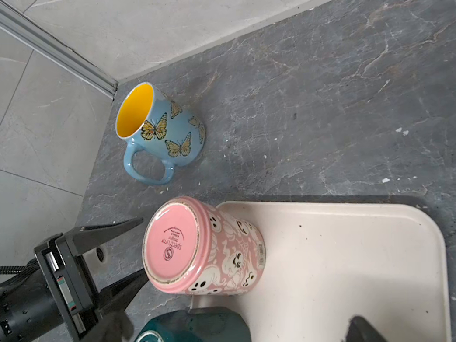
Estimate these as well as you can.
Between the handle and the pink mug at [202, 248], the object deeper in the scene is the handle.
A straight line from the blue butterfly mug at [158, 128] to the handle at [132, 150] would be 4.9 centimetres long.
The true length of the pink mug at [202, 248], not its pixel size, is 13.6 centimetres.
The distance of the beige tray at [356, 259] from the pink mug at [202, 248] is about 15.4 centimetres.
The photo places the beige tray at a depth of 29.2 centimetres.
